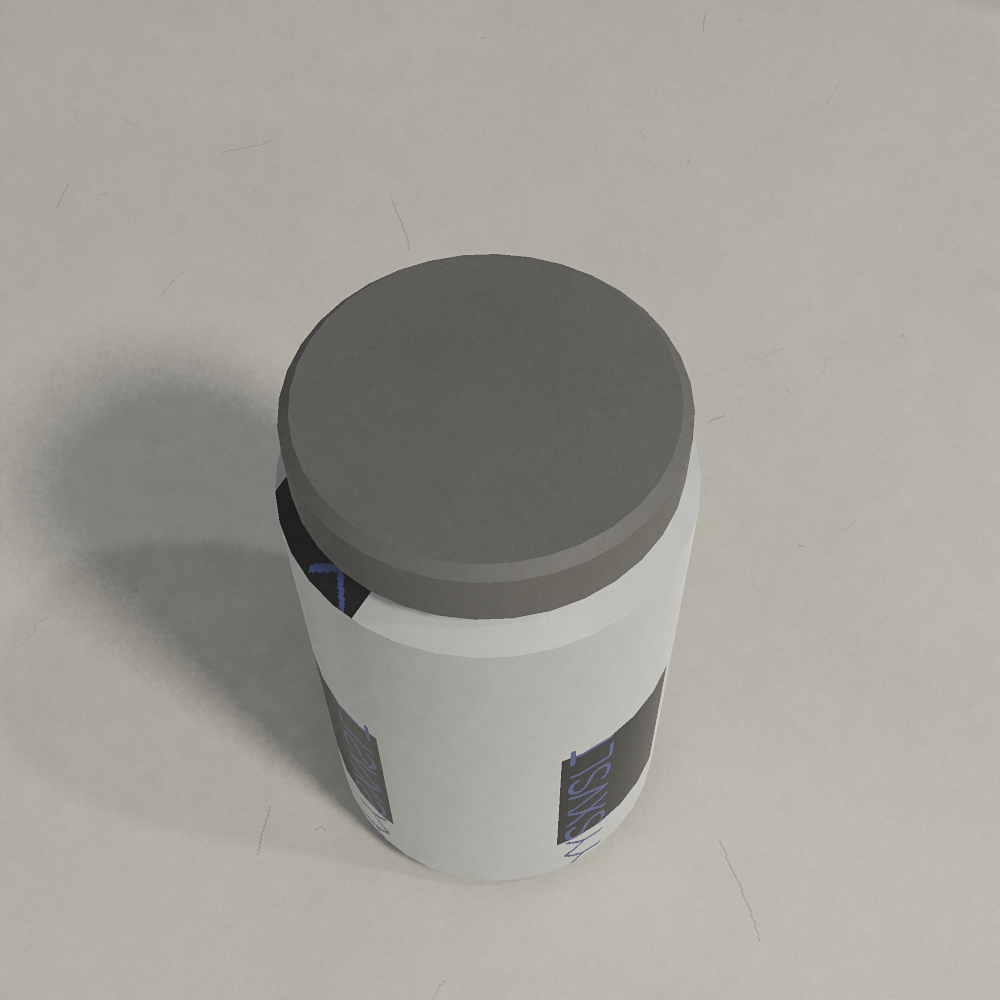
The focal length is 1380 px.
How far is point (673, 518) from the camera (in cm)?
22.8
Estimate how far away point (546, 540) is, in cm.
20.6
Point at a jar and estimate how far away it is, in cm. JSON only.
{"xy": [490, 551], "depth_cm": 20.5}
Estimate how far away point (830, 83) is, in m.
0.461
